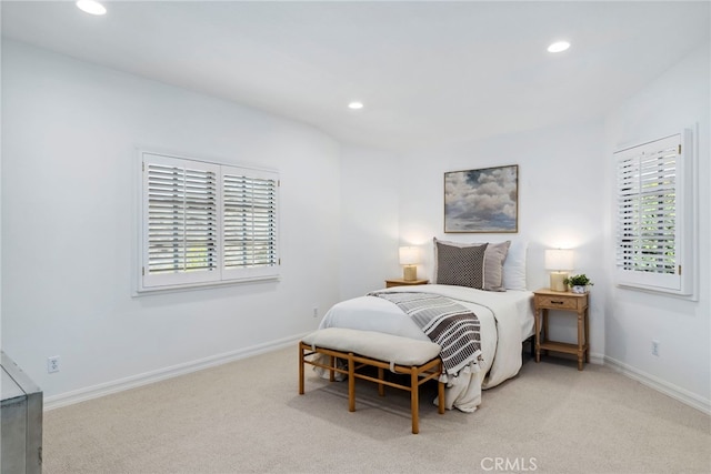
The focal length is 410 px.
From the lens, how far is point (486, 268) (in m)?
4.47

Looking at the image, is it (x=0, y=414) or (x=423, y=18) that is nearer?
(x=0, y=414)

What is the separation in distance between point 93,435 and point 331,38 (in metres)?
2.96

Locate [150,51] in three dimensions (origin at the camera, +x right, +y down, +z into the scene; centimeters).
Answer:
(-148, -134, 299)

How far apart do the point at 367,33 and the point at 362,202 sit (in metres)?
3.14

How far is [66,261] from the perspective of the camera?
3.08 metres

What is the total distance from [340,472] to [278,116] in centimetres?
358

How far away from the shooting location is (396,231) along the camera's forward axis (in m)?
5.98

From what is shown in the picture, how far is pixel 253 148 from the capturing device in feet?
14.3

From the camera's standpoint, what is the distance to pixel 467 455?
235 centimetres

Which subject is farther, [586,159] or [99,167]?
[586,159]

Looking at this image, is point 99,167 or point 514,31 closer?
point 514,31

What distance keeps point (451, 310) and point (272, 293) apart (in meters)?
2.12

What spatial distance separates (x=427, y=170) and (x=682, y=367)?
11.5 ft

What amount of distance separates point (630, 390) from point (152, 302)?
13.3 ft

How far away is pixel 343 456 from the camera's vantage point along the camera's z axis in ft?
7.70

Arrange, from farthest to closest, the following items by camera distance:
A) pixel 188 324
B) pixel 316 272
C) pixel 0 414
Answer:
pixel 316 272 → pixel 188 324 → pixel 0 414

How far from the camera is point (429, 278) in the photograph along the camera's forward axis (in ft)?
18.6

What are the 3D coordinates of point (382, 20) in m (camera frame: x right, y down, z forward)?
(0.16, -1.30, 2.50)

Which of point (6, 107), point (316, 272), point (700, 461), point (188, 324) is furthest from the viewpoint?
point (316, 272)

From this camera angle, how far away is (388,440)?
8.34 feet

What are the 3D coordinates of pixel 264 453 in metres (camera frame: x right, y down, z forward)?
(-0.52, 1.25, 2.39)

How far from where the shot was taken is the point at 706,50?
289 centimetres
